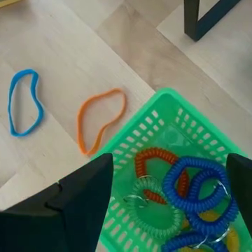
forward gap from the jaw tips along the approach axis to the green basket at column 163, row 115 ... 3.5in
